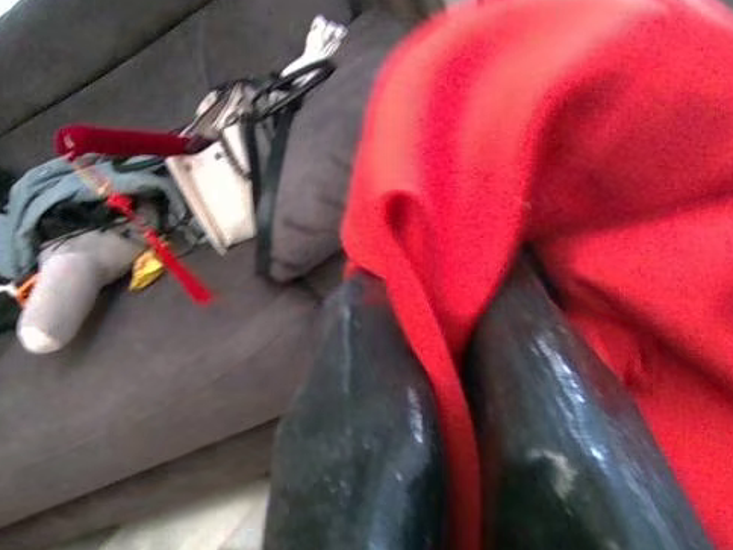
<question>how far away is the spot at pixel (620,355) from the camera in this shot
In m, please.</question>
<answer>0.083 m</answer>
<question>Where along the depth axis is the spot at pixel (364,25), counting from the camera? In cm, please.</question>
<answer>100.4 cm</answer>
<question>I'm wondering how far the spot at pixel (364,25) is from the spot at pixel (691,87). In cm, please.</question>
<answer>100.5 cm</answer>
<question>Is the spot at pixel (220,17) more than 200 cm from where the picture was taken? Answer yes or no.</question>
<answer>no</answer>
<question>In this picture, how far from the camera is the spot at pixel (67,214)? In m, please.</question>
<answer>0.941 m</answer>
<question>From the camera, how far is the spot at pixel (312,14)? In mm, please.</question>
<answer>1014 mm</answer>
